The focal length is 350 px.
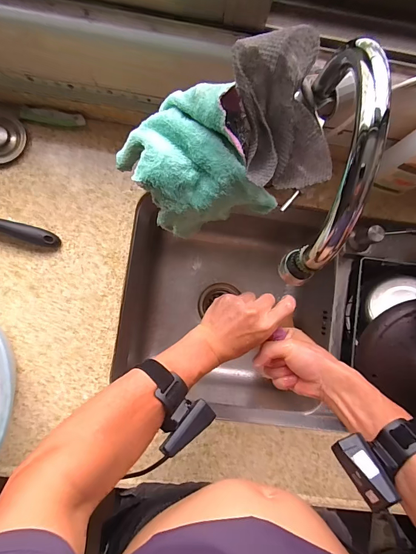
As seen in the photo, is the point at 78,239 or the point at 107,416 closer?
the point at 107,416

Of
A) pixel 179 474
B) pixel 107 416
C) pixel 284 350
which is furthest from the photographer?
pixel 179 474

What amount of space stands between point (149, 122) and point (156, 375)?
0.27m

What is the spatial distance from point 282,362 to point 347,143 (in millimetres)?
365

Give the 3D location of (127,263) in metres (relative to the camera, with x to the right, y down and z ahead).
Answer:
(-0.133, -0.022, 0.572)

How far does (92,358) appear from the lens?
554mm

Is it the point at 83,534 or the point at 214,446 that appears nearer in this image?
the point at 83,534

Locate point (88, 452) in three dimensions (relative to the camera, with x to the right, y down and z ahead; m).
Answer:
(-0.101, 0.148, 0.293)

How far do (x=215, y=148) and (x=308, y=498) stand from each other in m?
0.56

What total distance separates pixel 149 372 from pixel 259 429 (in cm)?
27.3

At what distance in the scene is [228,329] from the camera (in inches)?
17.28

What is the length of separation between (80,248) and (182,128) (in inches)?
11.69

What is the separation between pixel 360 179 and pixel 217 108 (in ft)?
0.51

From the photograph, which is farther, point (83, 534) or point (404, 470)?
point (404, 470)

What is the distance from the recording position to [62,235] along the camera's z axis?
1.850ft

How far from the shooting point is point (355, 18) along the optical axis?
35.25 inches

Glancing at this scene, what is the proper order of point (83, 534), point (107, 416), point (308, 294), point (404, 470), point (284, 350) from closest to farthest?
point (83, 534), point (107, 416), point (404, 470), point (284, 350), point (308, 294)

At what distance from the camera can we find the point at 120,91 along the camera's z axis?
530 mm

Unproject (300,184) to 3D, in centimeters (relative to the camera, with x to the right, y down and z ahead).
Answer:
(9.4, -9.4, 35.4)

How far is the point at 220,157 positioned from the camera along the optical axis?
0.35m

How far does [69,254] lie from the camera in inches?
22.17

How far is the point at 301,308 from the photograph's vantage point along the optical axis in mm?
743

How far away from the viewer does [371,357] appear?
574 millimetres
